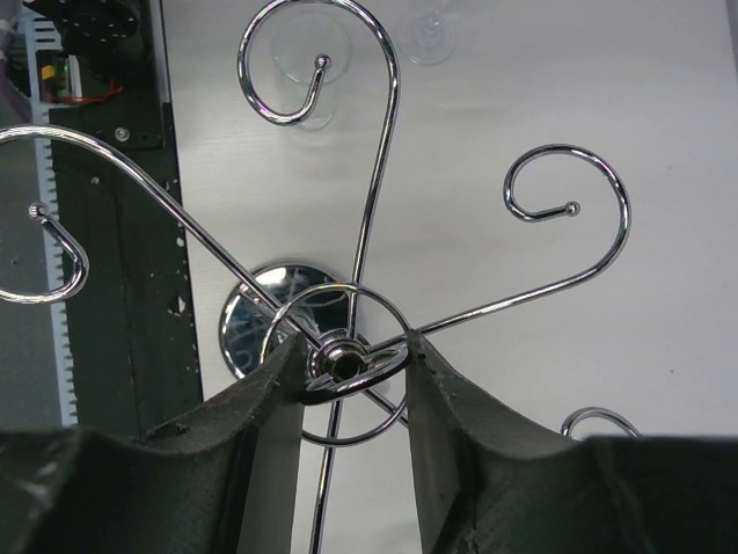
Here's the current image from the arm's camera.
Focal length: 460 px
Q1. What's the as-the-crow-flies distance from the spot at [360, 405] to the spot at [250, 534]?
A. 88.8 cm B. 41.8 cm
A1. B.

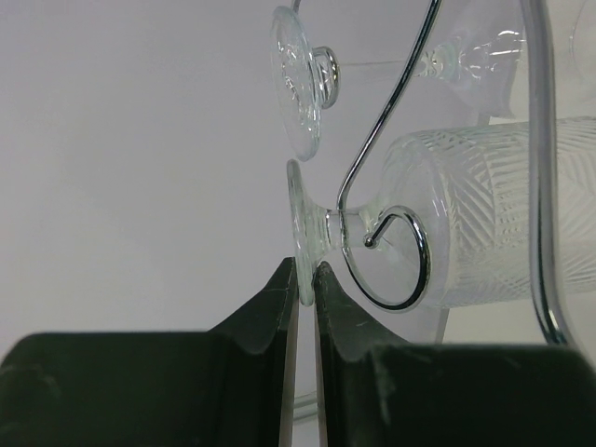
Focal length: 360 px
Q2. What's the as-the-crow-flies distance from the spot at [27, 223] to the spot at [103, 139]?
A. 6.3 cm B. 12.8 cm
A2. B.

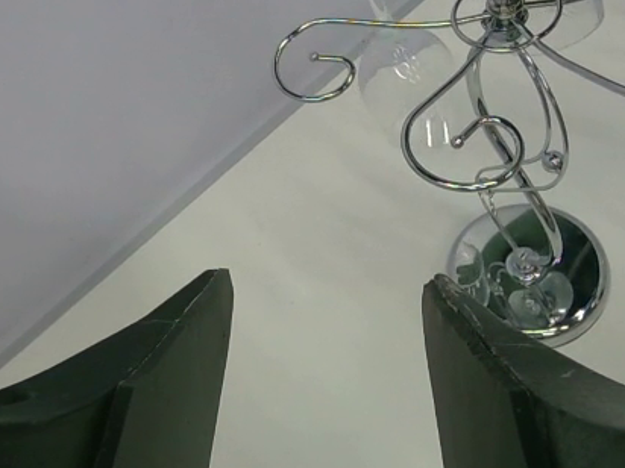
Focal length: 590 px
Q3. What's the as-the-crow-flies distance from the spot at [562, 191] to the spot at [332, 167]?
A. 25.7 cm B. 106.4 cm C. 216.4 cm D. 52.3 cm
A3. A.

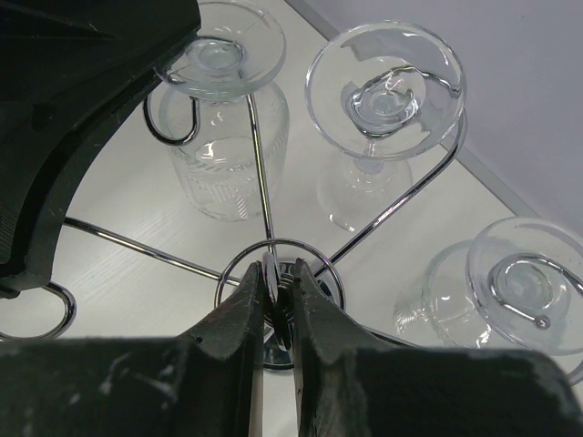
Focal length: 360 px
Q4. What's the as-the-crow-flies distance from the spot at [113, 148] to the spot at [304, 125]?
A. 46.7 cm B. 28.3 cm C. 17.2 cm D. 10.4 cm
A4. B.

